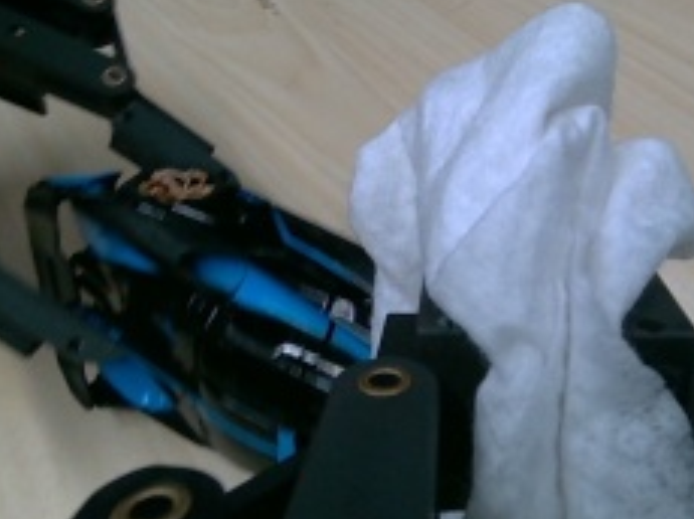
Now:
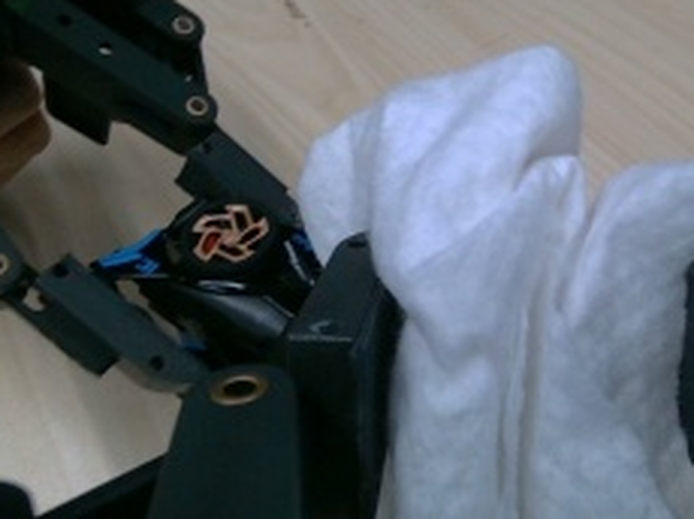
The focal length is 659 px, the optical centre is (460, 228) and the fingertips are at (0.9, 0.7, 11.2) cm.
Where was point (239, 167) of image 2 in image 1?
[162, 130]
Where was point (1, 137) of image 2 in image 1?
out of view
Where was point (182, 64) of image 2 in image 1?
[100, 37]
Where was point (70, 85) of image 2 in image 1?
out of view
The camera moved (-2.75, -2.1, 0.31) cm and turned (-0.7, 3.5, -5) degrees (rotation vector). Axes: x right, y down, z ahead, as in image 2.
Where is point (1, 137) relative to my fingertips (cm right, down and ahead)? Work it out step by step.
In image 1: out of view, so can't triangulate
Depth ≈ 17.8 cm
Right of the camera ≈ -12.6 cm
Down from the camera ≈ -2.5 cm
Offset = (right, down, depth) - fingertips = (-12.6, -2.5, 17.8) - (0.9, 0.7, 11.2) = (-13.5, -3.2, 6.6) cm
Between the fingers? no
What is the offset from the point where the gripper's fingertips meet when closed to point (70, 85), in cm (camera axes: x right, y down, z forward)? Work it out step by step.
In image 1: out of view, so can't triangulate
Depth ≈ 16.0 cm
Right of the camera = (x - centre x) · depth / focal length = (70 - 460) · 16.0 / 659 = -9.5 cm
Down from the camera = (y - centre y) · depth / focal length = (85 - 228) · 16.0 / 659 = -3.5 cm
Offset = (right, down, depth) - fingertips = (-9.5, -3.5, 16.0) - (0.9, 0.7, 11.2) = (-10.4, -4.2, 4.8) cm
Between the fingers? no
